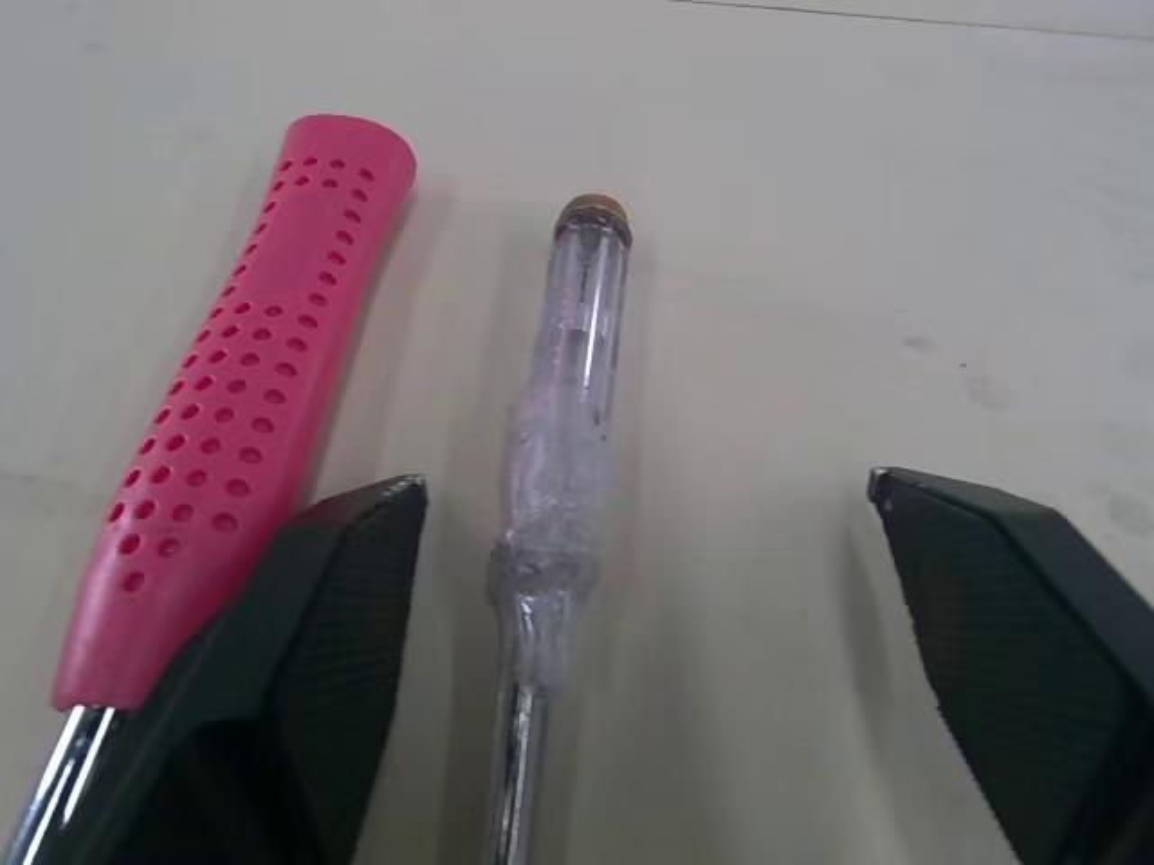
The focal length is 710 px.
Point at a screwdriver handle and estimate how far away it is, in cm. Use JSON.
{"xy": [213, 476], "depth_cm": 9.2}
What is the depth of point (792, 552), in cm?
10.4
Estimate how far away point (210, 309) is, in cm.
12.1
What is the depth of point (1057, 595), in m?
0.06
